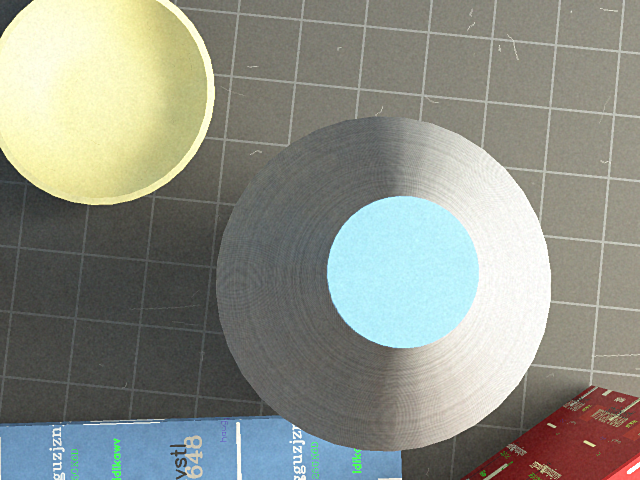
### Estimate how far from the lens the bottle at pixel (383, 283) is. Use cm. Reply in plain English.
It's about 23.7 centimetres away.

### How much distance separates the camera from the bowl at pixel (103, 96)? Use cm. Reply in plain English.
The bowl at pixel (103, 96) sits about 55.0 centimetres away.

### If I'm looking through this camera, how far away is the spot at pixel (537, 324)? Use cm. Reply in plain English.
30.9 centimetres.

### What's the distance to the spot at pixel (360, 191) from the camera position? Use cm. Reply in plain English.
27.4 centimetres or so.

